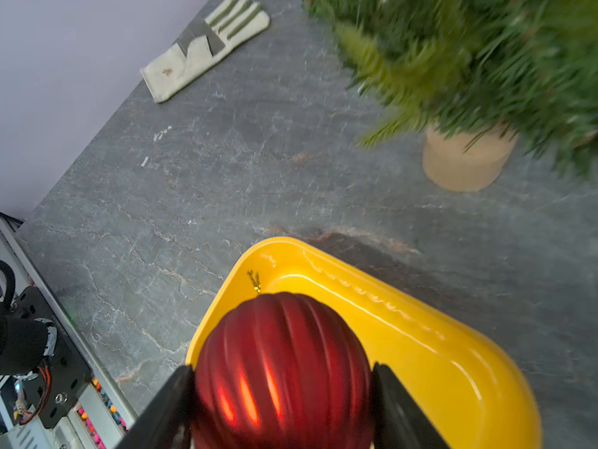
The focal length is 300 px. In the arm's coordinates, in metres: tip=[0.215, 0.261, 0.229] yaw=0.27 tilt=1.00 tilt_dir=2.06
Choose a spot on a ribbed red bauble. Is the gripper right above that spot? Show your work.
Ribbed red bauble: at (283, 426)
Where the gripper would land: (280, 386)
Offset right in the image ≈ 0.009 m
Offset up in the image ≈ -0.008 m
Image right, in the arm's axes = (cos(yaw), sin(yaw)) = (cos(0.27), sin(0.27)) = (0.964, 0.267)
Image up, in the arm's axes = (-sin(yaw), cos(yaw)) = (-0.267, 0.964)
Move = offset right × image right + offset up × image up = 0.009 × (0.964, 0.267) + (-0.008) × (-0.267, 0.964) = (0.011, -0.005) m
New position = tip + move = (0.215, 0.261) + (0.011, -0.005) = (0.226, 0.256) m
Distance to move = √(0.011² + (-0.005)²) = 0.012 m
Lined up (within 0.02 m)? 0.012 < 0.02, so yes
